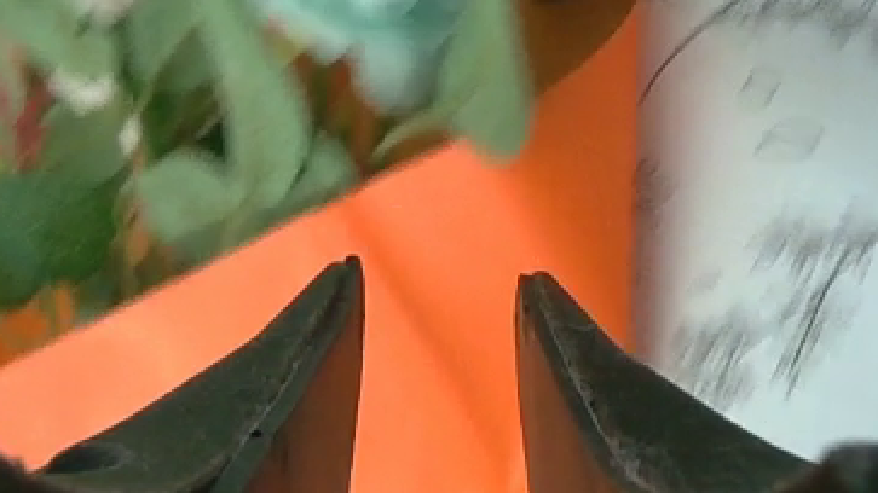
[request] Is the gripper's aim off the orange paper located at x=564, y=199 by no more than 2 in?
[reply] Yes.
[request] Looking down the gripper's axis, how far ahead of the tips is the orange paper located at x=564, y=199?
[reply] ~2.9 cm.
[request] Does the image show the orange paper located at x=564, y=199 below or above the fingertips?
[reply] Above.
